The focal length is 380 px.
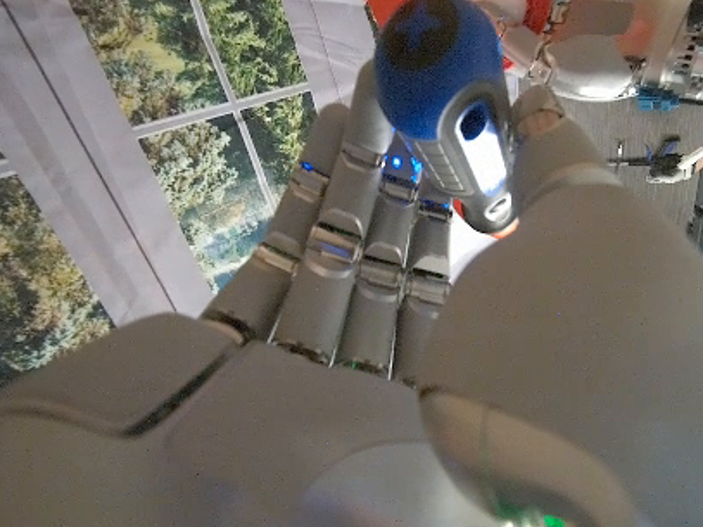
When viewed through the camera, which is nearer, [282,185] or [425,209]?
[425,209]

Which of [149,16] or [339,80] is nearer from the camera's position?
[149,16]

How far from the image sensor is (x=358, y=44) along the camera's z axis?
2.046 ft

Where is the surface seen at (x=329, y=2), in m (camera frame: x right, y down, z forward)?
(-0.027, -0.351, 0.585)

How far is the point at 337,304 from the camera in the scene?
110 millimetres

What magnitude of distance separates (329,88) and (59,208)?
0.355 m

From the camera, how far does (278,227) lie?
4.71 inches

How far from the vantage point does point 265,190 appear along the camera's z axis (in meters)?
0.553

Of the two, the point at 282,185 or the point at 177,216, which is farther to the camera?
the point at 282,185

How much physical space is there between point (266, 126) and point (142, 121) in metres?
0.141

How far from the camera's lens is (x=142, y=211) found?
18.46 inches

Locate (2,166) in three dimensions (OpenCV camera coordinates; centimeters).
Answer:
(-29.8, -7.7, 40.0)

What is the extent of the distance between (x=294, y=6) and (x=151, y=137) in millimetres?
256

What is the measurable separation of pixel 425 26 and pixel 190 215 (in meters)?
0.460

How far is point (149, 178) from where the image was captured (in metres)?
0.468

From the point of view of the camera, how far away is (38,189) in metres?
0.416

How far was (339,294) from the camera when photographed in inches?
4.40
